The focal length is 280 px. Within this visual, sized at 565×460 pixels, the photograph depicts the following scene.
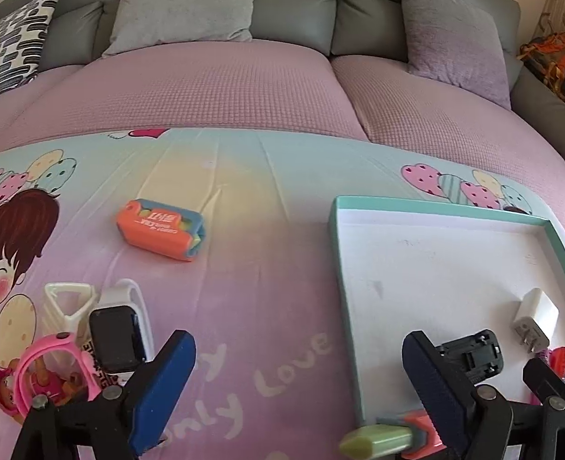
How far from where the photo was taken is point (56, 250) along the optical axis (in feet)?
0.613

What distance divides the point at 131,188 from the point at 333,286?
199 mm

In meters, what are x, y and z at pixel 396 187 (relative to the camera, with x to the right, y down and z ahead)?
(0.116, -0.045, 0.273)

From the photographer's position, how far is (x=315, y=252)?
0.213 meters

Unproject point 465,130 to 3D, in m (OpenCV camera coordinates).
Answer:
(0.327, -0.190, 0.417)

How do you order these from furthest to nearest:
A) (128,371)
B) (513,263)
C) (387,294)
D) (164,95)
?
1. (164,95)
2. (513,263)
3. (387,294)
4. (128,371)

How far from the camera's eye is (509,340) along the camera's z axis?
0.168m

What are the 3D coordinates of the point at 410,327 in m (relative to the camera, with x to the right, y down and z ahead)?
(0.090, 0.067, 0.176)

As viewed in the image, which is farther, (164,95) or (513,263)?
(164,95)

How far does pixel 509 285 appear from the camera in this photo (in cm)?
20.3

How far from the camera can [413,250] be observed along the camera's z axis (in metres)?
0.218

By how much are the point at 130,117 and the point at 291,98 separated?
0.240 metres

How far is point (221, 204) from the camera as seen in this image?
0.770 feet

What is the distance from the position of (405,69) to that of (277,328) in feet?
2.479

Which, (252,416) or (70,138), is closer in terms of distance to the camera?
(252,416)

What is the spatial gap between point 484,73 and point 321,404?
918mm

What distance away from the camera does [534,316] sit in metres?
0.154

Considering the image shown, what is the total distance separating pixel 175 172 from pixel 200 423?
21.4 centimetres

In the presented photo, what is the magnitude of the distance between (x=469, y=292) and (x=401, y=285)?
67 millimetres

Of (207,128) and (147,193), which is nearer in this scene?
(147,193)

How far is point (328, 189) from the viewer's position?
25.8cm

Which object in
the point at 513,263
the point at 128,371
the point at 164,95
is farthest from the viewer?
the point at 164,95

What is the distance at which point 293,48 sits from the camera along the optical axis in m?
0.636
